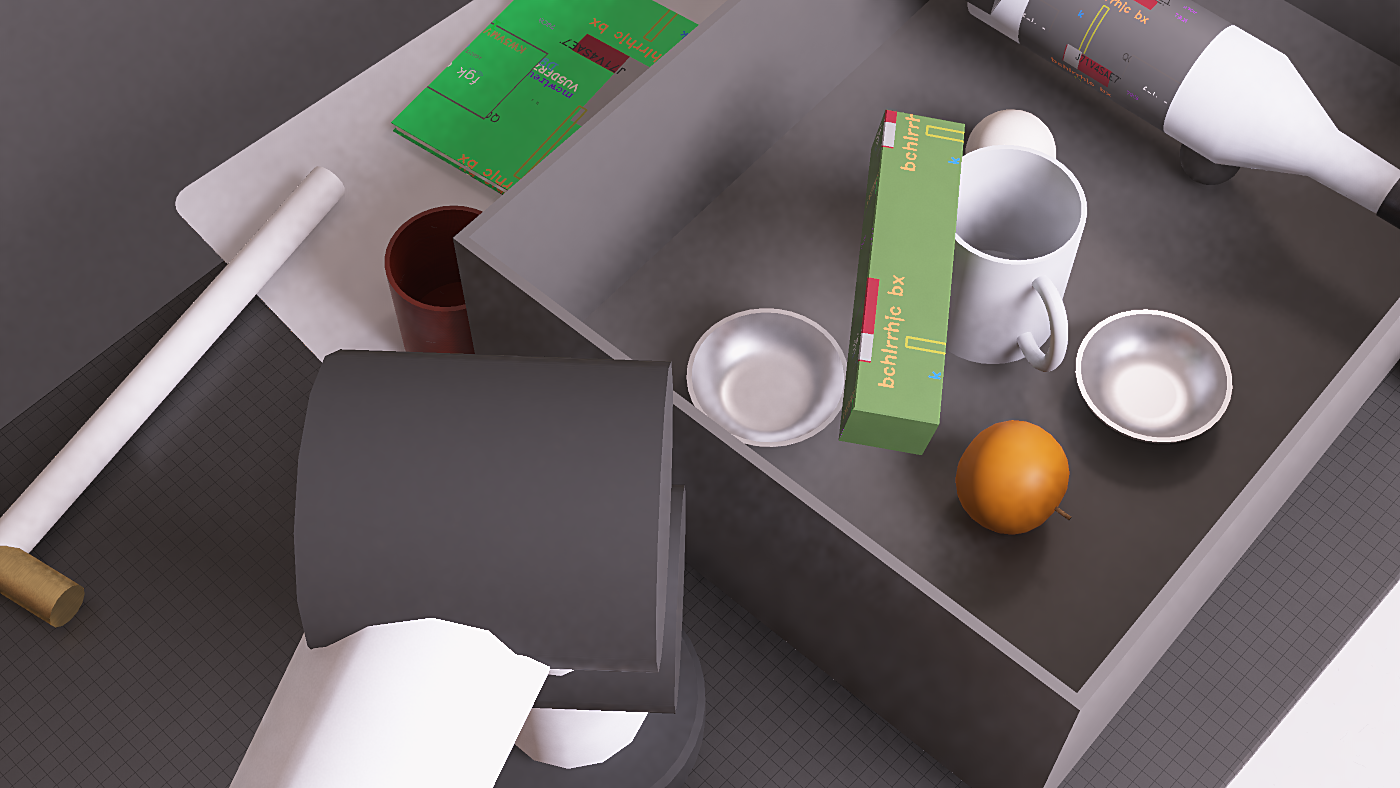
### For this image, determine the depth of the bowl at x=768, y=376. Write numbers in words.
forty-four inches

### Tell me how far into the scene the spot at x=685, y=304 sits, measured from the camera. Write numbers in words.
forty-six inches

### Report the depth value at the spot at x=38, y=385. Write numbers in words.
sixty-one inches

